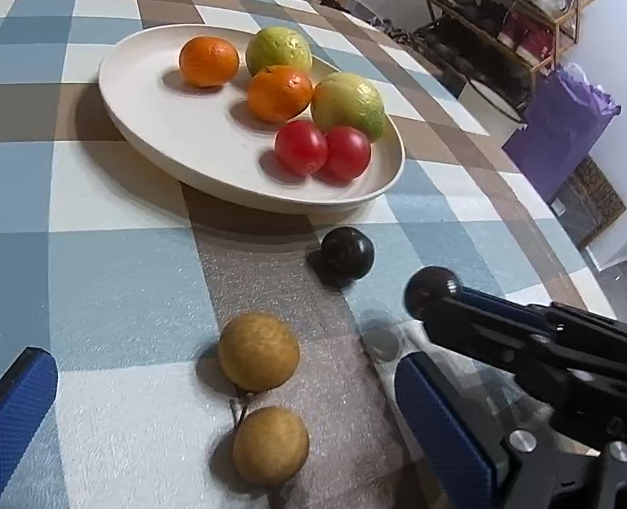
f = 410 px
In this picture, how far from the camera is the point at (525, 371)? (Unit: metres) 0.162
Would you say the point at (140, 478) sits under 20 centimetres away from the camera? Yes.
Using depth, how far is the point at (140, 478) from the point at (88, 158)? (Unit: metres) 0.178
